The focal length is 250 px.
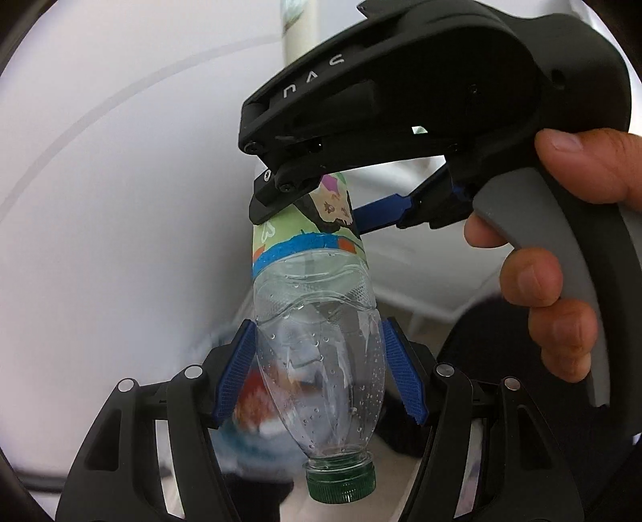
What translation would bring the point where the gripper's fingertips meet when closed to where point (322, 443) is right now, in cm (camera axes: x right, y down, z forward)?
(0.1, 3.5, -5.3)

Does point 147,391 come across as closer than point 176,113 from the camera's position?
Yes

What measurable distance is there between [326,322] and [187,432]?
0.067 m

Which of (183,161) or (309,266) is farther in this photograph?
(183,161)

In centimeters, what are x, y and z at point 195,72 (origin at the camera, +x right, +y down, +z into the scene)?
(-17.1, -26.1, 22.2)

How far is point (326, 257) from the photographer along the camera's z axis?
0.113 metres

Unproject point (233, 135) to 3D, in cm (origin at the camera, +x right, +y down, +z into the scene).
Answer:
(-15.2, -22.4, 36.5)

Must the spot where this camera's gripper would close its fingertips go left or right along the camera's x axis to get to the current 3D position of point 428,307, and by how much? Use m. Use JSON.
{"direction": "right", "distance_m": 0.211}

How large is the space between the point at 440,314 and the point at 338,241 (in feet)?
1.352

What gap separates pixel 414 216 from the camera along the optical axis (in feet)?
0.466

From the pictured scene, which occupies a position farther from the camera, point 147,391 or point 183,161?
point 183,161

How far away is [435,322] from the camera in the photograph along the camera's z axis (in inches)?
17.54

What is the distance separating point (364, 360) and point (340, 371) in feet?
0.039

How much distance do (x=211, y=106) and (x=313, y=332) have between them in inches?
14.27

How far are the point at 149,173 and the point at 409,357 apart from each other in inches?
12.54

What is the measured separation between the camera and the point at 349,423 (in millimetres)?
81

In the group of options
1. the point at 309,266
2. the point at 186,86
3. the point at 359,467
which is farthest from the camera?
the point at 186,86

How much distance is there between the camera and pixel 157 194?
25.4 centimetres

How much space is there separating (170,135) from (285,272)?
0.900 ft

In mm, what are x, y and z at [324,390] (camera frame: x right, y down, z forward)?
(1, 48, 85)

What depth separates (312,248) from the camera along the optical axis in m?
0.115

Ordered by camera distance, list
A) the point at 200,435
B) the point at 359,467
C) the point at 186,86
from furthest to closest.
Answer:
the point at 186,86 > the point at 359,467 > the point at 200,435

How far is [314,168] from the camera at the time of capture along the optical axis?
0.312ft

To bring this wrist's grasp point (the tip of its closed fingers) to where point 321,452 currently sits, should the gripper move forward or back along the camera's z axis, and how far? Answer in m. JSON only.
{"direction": "back", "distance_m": 0.054}

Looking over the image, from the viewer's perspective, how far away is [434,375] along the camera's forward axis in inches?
2.82

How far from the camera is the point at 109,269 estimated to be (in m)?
0.198

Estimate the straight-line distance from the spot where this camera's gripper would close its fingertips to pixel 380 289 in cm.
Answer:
35.1
